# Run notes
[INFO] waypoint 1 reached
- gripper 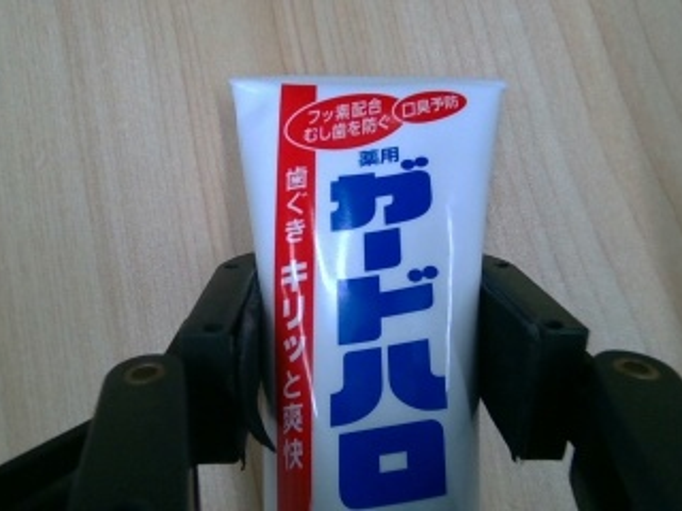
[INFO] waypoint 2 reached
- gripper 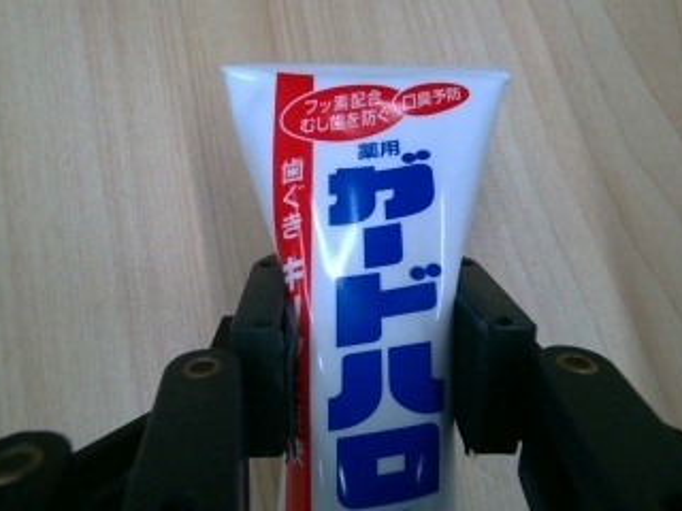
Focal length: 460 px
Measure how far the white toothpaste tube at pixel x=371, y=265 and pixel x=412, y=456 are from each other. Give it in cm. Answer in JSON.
{"result_cm": 3.3}
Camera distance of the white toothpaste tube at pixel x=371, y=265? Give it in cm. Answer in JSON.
{"result_cm": 7.7}
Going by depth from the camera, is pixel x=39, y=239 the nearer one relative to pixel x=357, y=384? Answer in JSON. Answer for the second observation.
{"result": false}
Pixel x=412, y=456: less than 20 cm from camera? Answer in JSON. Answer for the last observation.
{"result": true}
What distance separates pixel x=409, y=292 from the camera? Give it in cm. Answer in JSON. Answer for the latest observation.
{"result_cm": 7.8}
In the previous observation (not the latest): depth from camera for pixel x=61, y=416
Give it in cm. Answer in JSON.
{"result_cm": 10.5}
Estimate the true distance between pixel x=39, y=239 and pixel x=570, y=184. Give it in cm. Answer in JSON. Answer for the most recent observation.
{"result_cm": 14.9}
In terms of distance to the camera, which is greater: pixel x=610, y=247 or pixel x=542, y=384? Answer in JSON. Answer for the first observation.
{"result": "pixel x=610, y=247"}
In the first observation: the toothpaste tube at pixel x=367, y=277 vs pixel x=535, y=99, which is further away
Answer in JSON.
{"result": "pixel x=535, y=99"}
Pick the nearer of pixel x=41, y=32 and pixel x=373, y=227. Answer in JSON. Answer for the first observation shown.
{"result": "pixel x=373, y=227"}
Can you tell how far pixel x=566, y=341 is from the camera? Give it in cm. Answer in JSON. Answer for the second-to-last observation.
{"result_cm": 6.7}
